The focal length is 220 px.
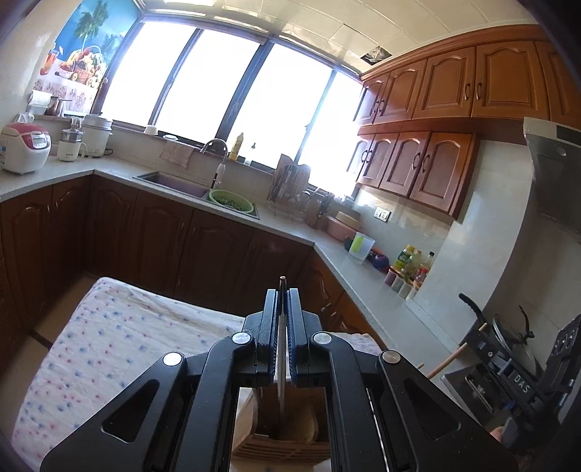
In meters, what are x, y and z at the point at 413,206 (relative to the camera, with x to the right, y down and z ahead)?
(0.909, -0.218, 1.323)

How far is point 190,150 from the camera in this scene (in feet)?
4.930

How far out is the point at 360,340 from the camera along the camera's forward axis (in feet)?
1.975

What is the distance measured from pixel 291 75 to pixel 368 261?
1.678 metres

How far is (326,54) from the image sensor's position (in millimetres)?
1492

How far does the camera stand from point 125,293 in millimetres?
406

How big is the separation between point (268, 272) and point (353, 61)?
190.2 centimetres

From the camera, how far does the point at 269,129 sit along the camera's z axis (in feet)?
5.721

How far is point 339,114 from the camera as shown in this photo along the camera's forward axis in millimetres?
1793

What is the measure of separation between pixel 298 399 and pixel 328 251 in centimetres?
106.8

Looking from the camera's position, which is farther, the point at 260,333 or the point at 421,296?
the point at 421,296

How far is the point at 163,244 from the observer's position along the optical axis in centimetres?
117.7

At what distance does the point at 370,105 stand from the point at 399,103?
39.0 centimetres

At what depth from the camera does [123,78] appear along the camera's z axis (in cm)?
127.7

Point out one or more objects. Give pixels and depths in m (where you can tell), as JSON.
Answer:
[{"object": "green colander", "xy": [230, 200], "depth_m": 1.391}, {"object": "thin silver metal utensil handle", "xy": [281, 348]}, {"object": "wooden utensil holder", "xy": [286, 448]}, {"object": "dish rack", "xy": [290, 189], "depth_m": 1.553}, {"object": "dotted white cloth", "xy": [108, 344], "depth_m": 0.276}, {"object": "rice cooker", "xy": [24, 146]}]

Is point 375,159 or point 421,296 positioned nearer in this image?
point 421,296

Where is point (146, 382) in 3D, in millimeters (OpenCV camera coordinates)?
(-41, 45, 50)
